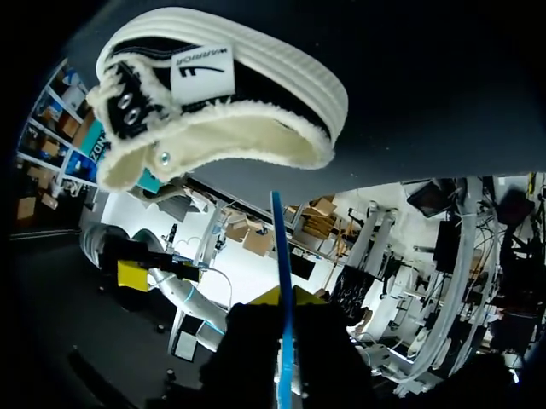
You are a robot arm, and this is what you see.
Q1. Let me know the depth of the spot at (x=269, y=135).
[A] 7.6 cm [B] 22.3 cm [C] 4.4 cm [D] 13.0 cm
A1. D

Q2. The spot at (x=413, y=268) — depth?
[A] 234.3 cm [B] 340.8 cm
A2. B

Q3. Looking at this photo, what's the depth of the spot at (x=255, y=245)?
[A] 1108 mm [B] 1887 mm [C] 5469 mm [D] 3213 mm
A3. B

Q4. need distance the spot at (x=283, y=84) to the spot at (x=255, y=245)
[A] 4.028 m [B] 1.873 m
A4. B

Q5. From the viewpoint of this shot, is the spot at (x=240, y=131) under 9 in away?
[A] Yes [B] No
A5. A

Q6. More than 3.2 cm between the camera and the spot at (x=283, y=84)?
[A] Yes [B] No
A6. A

